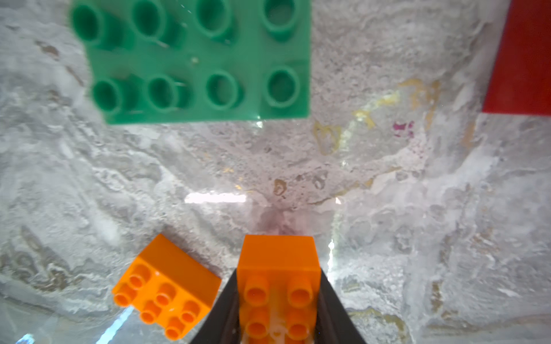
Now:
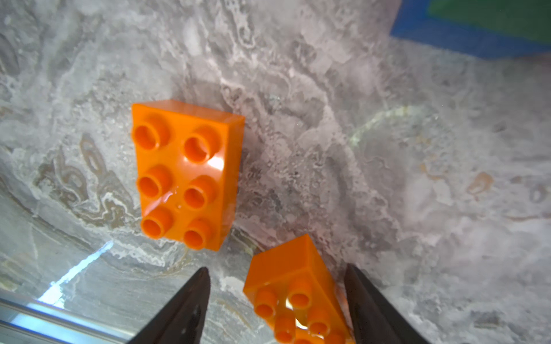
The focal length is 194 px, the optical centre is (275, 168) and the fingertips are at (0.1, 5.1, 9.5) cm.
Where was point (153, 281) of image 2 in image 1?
[104, 324]
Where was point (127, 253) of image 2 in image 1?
[78, 307]
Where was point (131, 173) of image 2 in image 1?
[60, 244]
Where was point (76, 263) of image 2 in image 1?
[44, 327]
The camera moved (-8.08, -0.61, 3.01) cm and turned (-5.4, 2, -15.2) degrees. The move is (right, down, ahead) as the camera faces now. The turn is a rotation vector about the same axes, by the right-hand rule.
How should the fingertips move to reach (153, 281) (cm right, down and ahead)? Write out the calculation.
Match in image 1: (104, 324)
Lens distortion: small
Corrected for the turn = (104, 324) rotated by (5.4, -2, 15.2) degrees = (70, 252)
Parallax in x = 70 - 153 = -83 px
Pixels from centre = 70 - 275 = -205 px
Depth = (focal length * move right - pixels from centre * move ahead) / parallax = (194 * (-8.08) - (-205) * 3.01) / (-83) = (-1567.52 - (-617.05)) / (-83) = -950.47 / (-83) = 11.5 cm
Right of the camera ≈ -7.3 cm
Down from the camera ≈ 6.3 cm
From the fingertips = (right, down, depth) - fingertips = (-7.3, 6.3, 11.5) - (0.1, 5.1, 9.5) = (-7.4, 1.2, 2.0) cm
Between the fingers? no
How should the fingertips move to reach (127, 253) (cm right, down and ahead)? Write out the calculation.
Match in image 1: (78, 307)
Lens distortion: small
Corrected for the turn = (78, 307) rotated by (5.4, -2, 15.2) degrees = (47, 231)
Parallax in x = 47 - 127 = -80 px
Pixels from centre = 47 - 275 = -228 px
Depth = (focal length * move right - pixels from centre * move ahead) / parallax = (194 * (-8.08) - (-228) * 3.01) / (-80) = (-1567.52 - (-686.28)) / (-80) = -881.24 / (-80) = 11.0 cm
Right of the camera ≈ -8.4 cm
Down from the camera ≈ 4.6 cm
From the fingertips = (right, down, depth) - fingertips = (-8.4, 4.6, 11.0) - (0.1, 5.1, 9.5) = (-8.5, -0.5, 1.5) cm
Between the fingers? no
